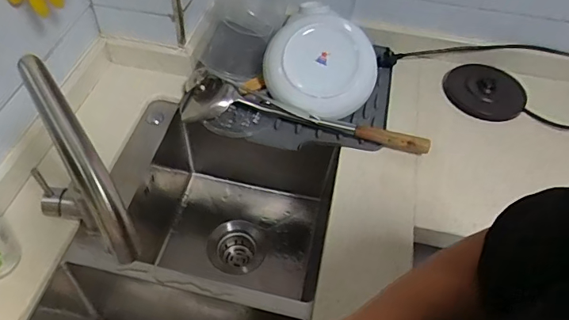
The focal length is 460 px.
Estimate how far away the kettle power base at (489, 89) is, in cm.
84.9
